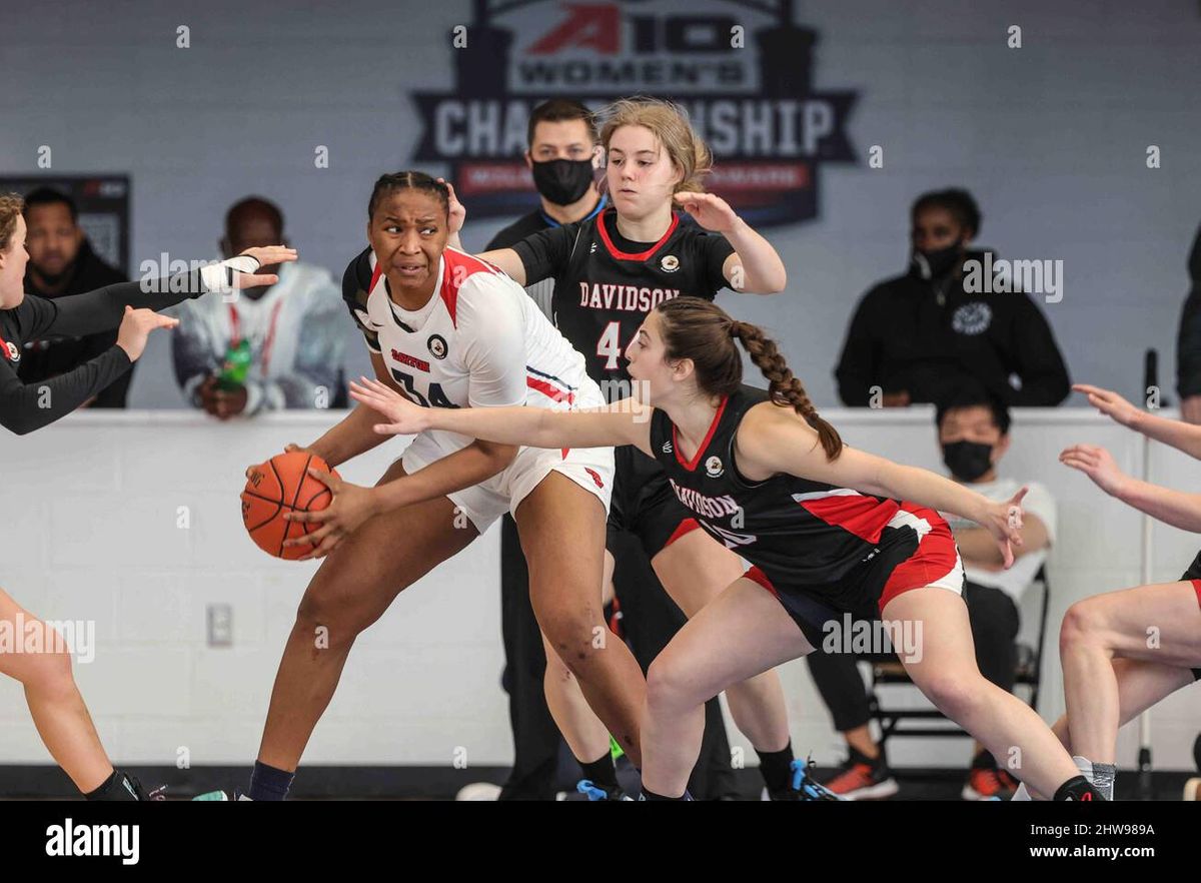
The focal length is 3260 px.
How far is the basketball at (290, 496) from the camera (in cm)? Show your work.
Opposite edges: (290, 450), (290, 561)
Real size ≈ 27.5 cm
Size in the image = 561 − 450 = 111 px
Distance from the camera = focal length × real size / size in the image = 3260 × 27.5 / 111 = 807.7 cm
